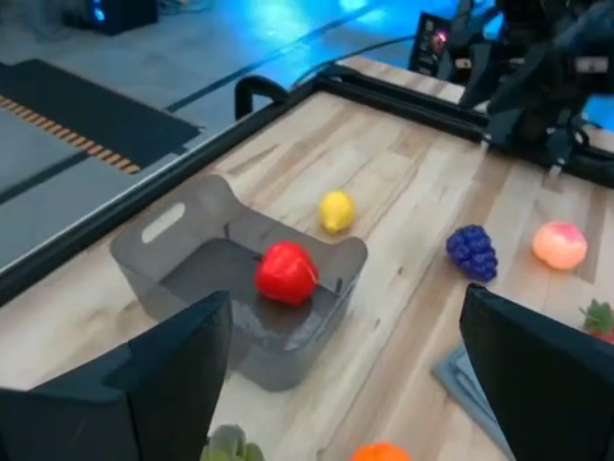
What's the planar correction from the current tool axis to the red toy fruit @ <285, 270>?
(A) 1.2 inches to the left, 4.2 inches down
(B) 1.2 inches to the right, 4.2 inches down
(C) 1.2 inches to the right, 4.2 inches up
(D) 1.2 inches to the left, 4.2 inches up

(A) 1.2 inches to the left, 4.2 inches down

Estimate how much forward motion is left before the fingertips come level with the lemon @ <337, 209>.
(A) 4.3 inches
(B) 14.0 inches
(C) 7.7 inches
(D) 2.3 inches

(B) 14.0 inches

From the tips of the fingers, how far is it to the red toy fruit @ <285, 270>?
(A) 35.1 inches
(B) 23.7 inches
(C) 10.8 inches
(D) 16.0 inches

(C) 10.8 inches

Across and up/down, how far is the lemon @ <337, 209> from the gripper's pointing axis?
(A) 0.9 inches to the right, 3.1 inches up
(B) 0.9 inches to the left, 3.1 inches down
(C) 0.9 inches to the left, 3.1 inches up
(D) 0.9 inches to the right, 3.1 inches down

(D) 0.9 inches to the right, 3.1 inches down

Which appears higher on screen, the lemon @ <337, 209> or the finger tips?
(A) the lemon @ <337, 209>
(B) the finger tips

(A) the lemon @ <337, 209>

